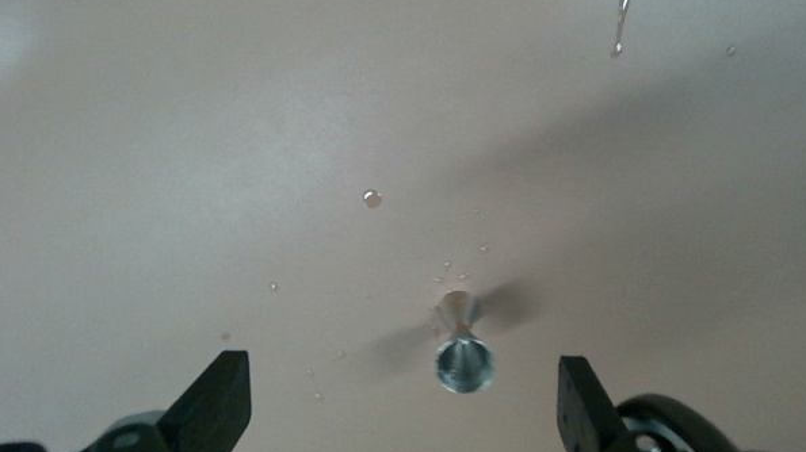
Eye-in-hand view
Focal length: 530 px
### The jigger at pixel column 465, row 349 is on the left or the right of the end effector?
From what I can see, right.

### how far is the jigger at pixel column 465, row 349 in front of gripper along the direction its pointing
Roughly 9.8 in ahead of the tips.

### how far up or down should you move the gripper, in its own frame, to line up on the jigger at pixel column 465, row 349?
Go 3.7 in down.

